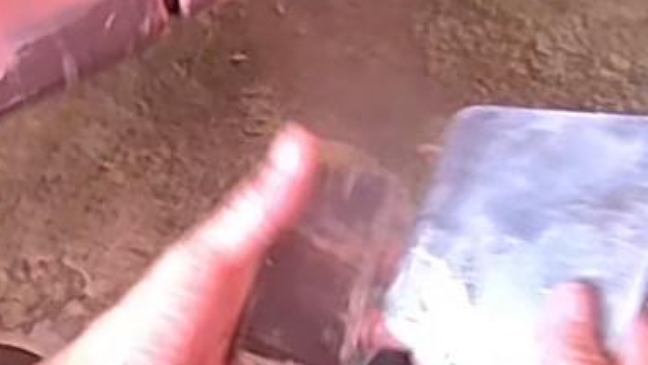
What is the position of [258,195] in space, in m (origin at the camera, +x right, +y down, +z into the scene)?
(-0.025, 0.005, 0.414)

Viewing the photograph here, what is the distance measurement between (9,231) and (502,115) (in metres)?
0.58

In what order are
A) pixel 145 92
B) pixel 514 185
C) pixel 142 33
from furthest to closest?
1. pixel 145 92
2. pixel 514 185
3. pixel 142 33

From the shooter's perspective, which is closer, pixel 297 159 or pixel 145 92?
pixel 297 159

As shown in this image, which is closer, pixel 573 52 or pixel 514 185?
pixel 514 185

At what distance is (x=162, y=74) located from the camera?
100.0 centimetres

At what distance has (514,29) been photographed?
1.05 metres

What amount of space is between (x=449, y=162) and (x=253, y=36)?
578 millimetres

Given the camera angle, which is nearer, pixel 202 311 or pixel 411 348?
pixel 202 311

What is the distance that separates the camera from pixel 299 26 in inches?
40.92

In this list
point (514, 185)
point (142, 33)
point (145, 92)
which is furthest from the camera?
point (145, 92)

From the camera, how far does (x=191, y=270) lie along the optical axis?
41.0 cm

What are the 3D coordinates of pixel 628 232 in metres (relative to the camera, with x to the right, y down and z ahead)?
(0.124, 0.020, 0.448)

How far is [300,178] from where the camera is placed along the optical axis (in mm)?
416

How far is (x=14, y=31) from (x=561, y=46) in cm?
75.1

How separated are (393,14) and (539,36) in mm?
142

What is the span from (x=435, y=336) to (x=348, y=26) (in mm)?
613

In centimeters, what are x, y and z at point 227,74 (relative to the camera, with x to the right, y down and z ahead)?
(-9.1, -10.2, 101.1)

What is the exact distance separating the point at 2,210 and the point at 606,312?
0.64 m

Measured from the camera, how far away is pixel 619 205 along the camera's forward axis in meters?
0.45

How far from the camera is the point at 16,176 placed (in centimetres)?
95.5

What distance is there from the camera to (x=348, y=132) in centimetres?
99.8

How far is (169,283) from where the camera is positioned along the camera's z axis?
412mm
